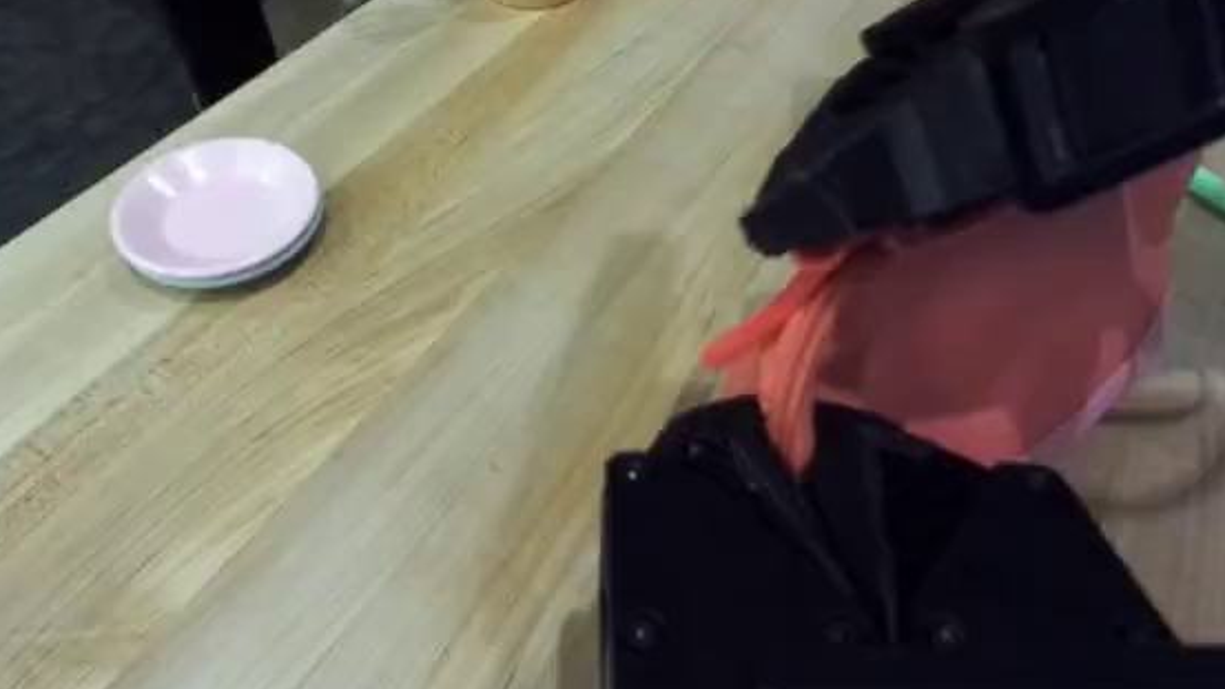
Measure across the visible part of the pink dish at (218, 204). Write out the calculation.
True size ≈ 7.9 cm
Edges: (114, 239), (320, 188)
Size in pixels = √((320 - 114)² + (239 - 188)²) = 212 px
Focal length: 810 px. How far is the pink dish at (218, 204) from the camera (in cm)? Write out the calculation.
Depth = focal length × true size / size in pixels = 810 × 7.9 / 212 = 30.2 cm
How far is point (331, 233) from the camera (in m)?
0.336
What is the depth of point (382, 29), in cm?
42.7
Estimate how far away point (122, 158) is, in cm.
166.1
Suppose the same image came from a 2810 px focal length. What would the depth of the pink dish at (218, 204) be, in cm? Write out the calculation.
Depth = focal length × true size / size in pixels = 2810 × 7.9 / 212 = 104.7 cm
